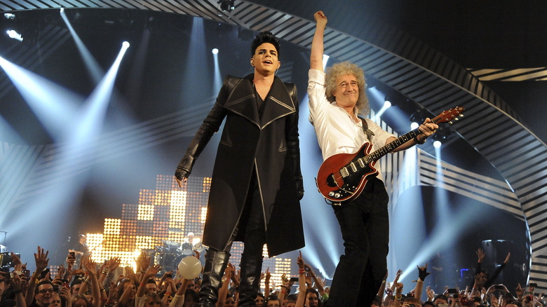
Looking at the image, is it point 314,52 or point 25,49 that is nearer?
point 314,52

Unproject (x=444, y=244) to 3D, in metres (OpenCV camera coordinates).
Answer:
(4.70, 2.51, 13.76)

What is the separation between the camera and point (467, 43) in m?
10.2

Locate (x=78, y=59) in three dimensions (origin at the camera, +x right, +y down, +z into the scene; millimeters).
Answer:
(-4859, -2347, 12492)

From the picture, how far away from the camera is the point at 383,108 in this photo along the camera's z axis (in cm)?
1243

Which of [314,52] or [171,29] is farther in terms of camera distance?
[171,29]

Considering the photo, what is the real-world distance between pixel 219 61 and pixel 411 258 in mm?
7540

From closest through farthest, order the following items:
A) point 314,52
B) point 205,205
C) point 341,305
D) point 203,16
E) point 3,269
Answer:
point 341,305 → point 314,52 → point 3,269 → point 203,16 → point 205,205

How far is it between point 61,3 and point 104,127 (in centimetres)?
334

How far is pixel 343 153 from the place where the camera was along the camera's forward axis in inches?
133

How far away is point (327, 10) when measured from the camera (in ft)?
32.8

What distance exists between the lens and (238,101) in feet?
11.2

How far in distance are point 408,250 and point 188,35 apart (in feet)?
27.6

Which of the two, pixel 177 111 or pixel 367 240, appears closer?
pixel 367 240

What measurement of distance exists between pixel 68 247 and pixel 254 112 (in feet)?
35.1

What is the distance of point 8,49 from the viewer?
11891 millimetres

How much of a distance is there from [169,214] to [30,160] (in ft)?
12.5

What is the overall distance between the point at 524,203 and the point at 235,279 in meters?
7.71

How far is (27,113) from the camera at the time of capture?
12.6 m

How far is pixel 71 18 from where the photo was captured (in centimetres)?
1179

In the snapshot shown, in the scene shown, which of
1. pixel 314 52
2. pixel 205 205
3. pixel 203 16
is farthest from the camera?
pixel 205 205

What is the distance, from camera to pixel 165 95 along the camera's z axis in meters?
13.0

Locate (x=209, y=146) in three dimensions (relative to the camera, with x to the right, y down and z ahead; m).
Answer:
(-1.71, -0.18, 13.36)
